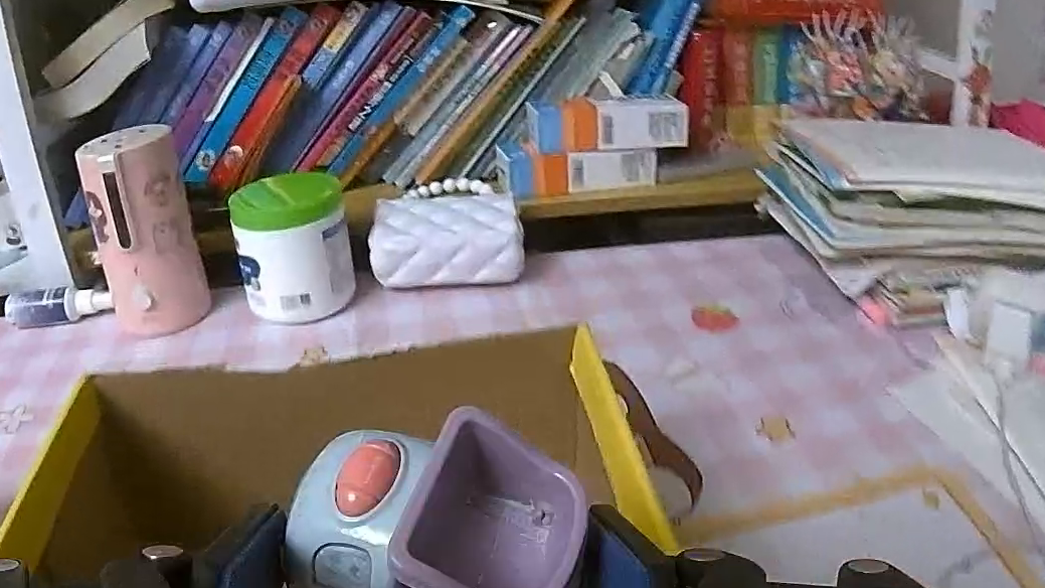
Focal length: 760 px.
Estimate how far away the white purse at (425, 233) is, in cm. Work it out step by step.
Physical span ≈ 12.6 cm
Endpoints: (367, 237), (522, 229)
Apparent span = √((522 - 367)² + (237 - 229)²) = 155 px
Distance from the camera = focal length × physical span / apparent span = 760 × 12.6 / 155 = 61.8 cm
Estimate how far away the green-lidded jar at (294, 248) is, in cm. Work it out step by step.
Physical span ≈ 8.9 cm
Endpoints: (239, 258), (349, 239)
Apparent span = √((349 - 239)² + (258 - 239)²) = 112 px
Distance from the camera = focal length × physical span / apparent span = 760 × 8.9 / 112 = 60.4 cm
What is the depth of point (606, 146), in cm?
67.5
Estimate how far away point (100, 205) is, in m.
0.556
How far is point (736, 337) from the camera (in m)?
0.535
